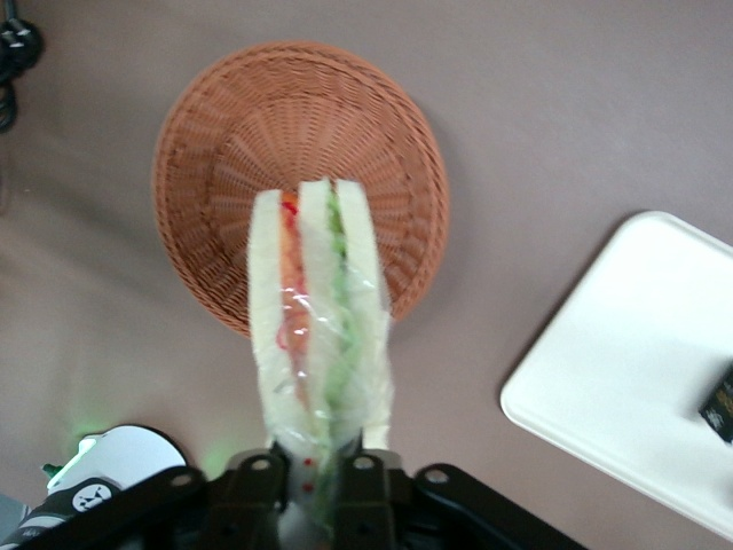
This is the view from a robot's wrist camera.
The estimated depth of the wrapped sandwich near (317, 332) from the camera is 15.7 cm.
The depth of pixel (582, 496) minus the depth of pixel (306, 197) comes out to 34.7 cm.
For pixel (149, 338) versus pixel (511, 332), closer to the camera is pixel (511, 332).
